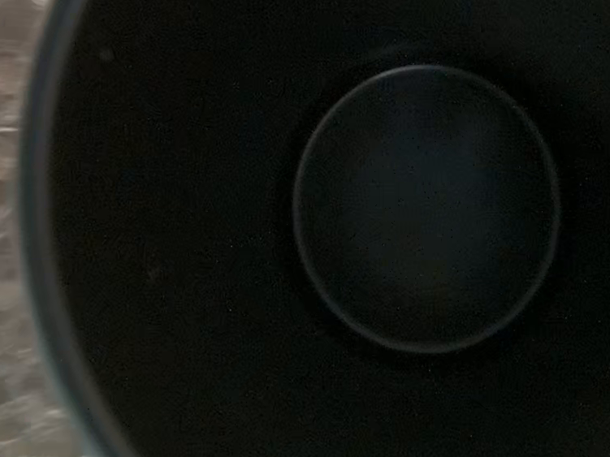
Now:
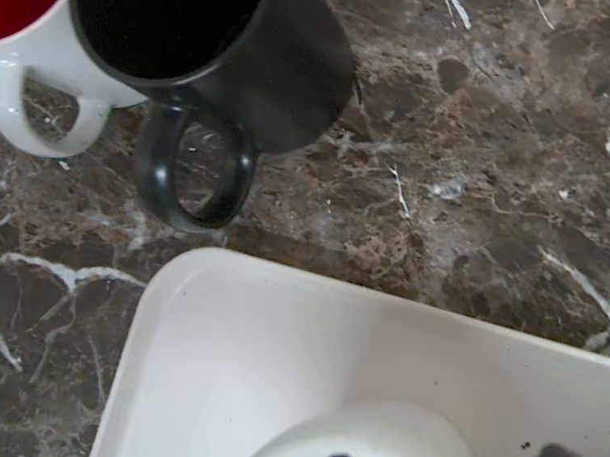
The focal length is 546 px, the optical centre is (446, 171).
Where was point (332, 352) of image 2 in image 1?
out of view
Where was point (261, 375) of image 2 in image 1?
out of view
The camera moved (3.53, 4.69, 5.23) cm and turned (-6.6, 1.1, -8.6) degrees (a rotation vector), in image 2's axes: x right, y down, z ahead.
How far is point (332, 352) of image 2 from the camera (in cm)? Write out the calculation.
Match in image 1: out of view, so can't triangulate
Estimated depth ≈ 25.3 cm
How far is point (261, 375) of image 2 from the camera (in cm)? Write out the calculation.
Match in image 1: out of view, so can't triangulate
Estimated depth ≈ 25.5 cm
